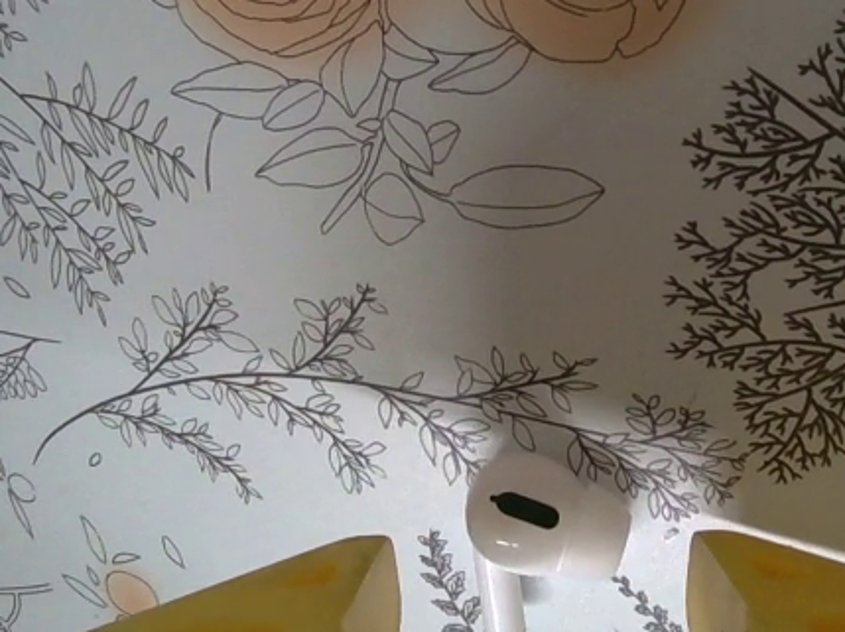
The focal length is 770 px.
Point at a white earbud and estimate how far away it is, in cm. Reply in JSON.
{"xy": [542, 522], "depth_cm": 10.4}
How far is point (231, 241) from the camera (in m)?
0.115
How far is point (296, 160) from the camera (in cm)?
10.8
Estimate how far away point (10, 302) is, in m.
0.135
